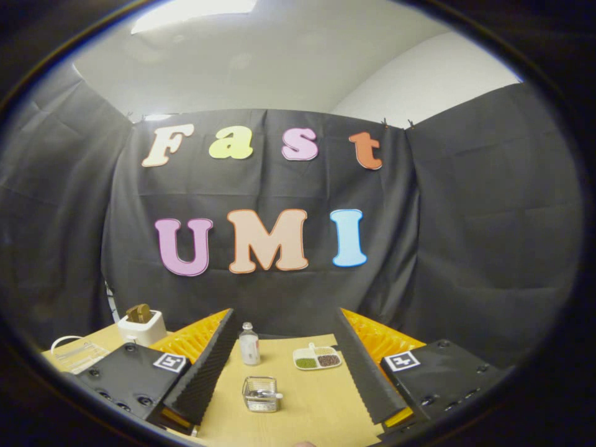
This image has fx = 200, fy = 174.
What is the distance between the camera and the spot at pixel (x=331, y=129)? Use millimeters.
1206 mm
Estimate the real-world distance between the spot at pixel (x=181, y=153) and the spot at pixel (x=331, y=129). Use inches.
37.8 in
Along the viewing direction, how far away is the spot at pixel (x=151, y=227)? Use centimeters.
86.7 cm
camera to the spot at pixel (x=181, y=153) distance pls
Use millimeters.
1000 mm
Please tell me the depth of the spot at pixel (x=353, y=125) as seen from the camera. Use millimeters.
1256 mm
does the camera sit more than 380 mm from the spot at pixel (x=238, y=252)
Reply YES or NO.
YES
